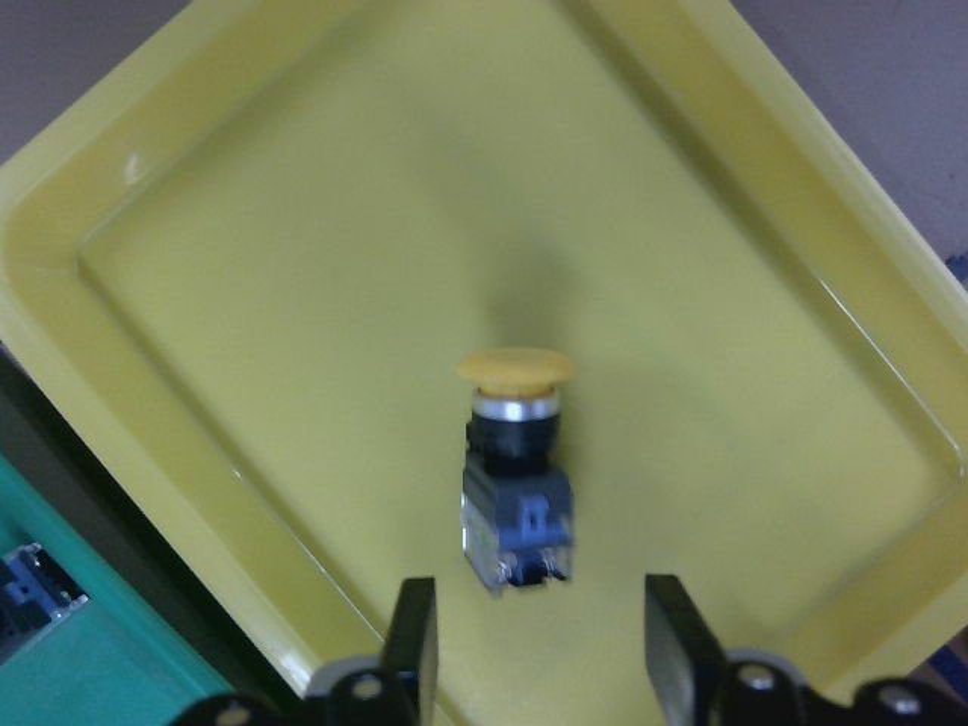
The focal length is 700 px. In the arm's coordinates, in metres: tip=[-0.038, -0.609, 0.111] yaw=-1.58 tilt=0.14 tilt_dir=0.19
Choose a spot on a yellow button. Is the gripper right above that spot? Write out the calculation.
Yellow button: pixel (515, 471)
Where the gripper would land: (531, 556)
Gap right in the picture ≈ -0.004 m
Gap up in the picture ≈ 0.026 m
Picture right, in the arm's axes = (cos(yaw), sin(yaw)) = (cos(-1.58), sin(-1.58)) = (-0.009, -1.000)
Picture up, in the arm's axes = (-sin(yaw), cos(yaw)) = (1.000, -0.009)
Move = gap right × picture right + gap up × picture up = -0.004 × (-0.009, -1.000) + 0.026 × (1.000, -0.009) = (0.026, 0.004) m
Goal = tip + move = (-0.038, -0.609) + (0.026, 0.004) = (-0.012, -0.605) m
Distance to move = √(0.026² + 0.004²) = 0.026 m
Lined up (within 0.02 m)? 0.026 ≥ 0.02, so no
